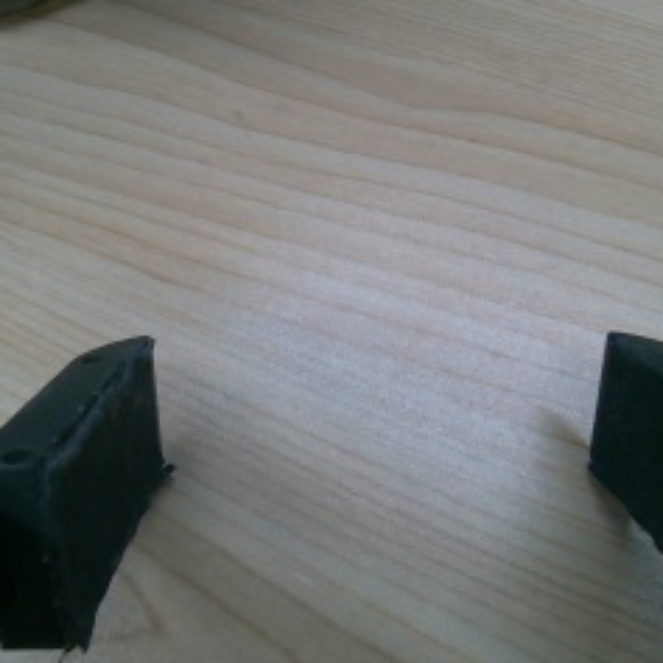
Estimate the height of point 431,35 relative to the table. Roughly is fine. Around 0 centimetres.
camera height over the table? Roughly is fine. Around 10 centimetres.
